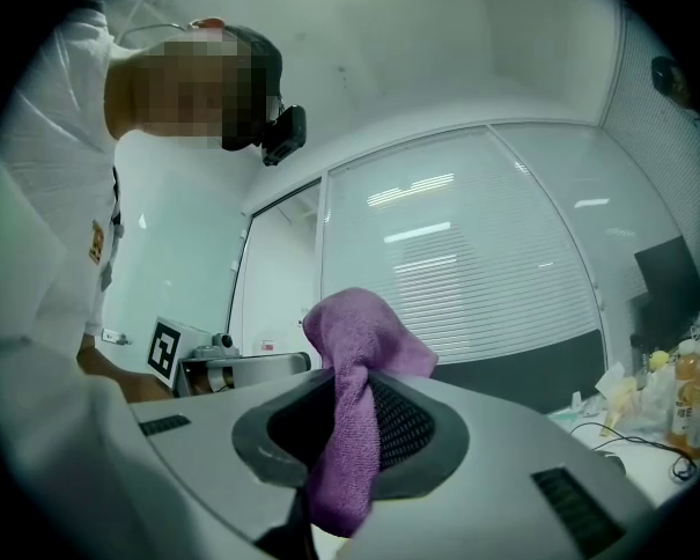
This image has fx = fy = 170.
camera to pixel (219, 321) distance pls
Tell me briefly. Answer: About 1.173m from the camera.
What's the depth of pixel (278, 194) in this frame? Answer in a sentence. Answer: Pixel (278, 194) sits about 1.463m away.
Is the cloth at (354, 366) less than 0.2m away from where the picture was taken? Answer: Yes.
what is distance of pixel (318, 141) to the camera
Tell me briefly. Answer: Close to 1.559m.
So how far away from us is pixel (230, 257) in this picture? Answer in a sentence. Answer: I'd estimate 1.371m.
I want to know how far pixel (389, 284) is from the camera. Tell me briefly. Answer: 0.756m or so.
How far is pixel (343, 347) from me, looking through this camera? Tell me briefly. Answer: About 0.109m from the camera.
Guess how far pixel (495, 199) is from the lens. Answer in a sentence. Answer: It's about 0.663m away.
